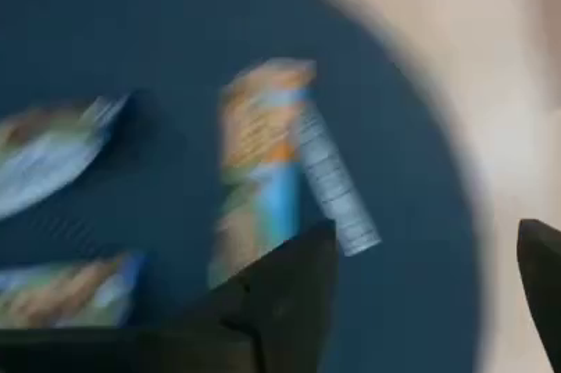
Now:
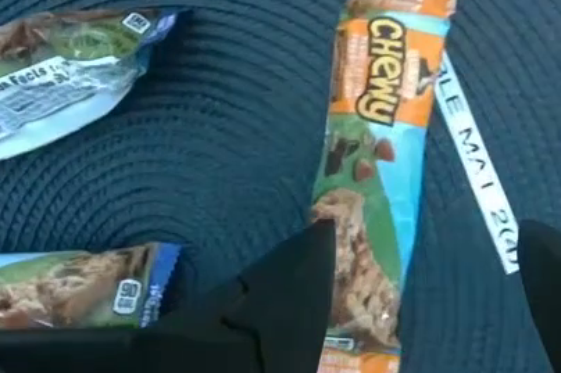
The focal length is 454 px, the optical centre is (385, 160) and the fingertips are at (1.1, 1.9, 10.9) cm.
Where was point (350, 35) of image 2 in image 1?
[234, 108]
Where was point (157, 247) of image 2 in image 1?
[129, 253]
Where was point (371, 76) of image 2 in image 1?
[249, 134]
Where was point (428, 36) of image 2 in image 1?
[288, 101]
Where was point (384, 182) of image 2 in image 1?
[260, 205]
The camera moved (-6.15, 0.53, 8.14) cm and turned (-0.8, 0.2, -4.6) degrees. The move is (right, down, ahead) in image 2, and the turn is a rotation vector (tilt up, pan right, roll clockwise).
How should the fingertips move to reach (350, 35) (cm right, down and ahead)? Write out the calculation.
In image 1: (234, 108)
Lens distortion: small
Without the rotation = (234, 108) rotated by (0.8, -0.2, 4.6) degrees = (237, 89)
Shift in x = 237 - 350 = -113 px
Pixels from centre = 237 - 385 = -148 px
Depth = (focal length · move right - pixels from centre · move ahead) / shift = (454 · (-6.15) - (-148) · 8.14) / (-113) = (-2792.1 - (-1204.72)) / (-113) = -1587.38 / (-113) = 14.0 cm
Right of the camera = (x - centre x) · depth / focal length = (350 - 385) · 14.0 / 454 = -1.1 cm
Down from the camera = (y - centre y) · depth / focal length = (35 - 160) · 14.0 / 454 = -3.9 cm
From the fingertips = (right, down, depth) - fingertips = (-1.1, -3.9, 14.0) - (1.1, 1.9, 10.9) = (-2.2, -5.8, 3.1) cm
Would the fingertips close on that exact spot? no
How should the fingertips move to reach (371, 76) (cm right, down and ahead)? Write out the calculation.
In image 1: (249, 134)
Lens distortion: small
Without the rotation = (249, 134) rotated by (0.8, -0.2, 4.6) degrees = (250, 117)
Shift in x = 250 - 371 = -121 px
Pixels from centre = 250 - 385 = -135 px
Depth = (focal length · move right - pixels from centre · move ahead) / shift = (454 · (-6.15) - (-135) · 8.14) / (-121) = (-2792.1 - (-1098.9)) / (-121) = -1693.2 / (-121) = 14.0 cm
Right of the camera = (x - centre x) · depth / focal length = (371 - 385) · 14.0 / 454 = -0.4 cm
Down from the camera = (y - centre y) · depth / focal length = (76 - 160) · 14.0 / 454 = -2.6 cm
From the fingertips = (right, down, depth) - fingertips = (-0.4, -2.6, 14.0) - (1.1, 1.9, 10.9) = (-1.5, -4.5, 3.1) cm
Would the fingertips close on that exact spot? no
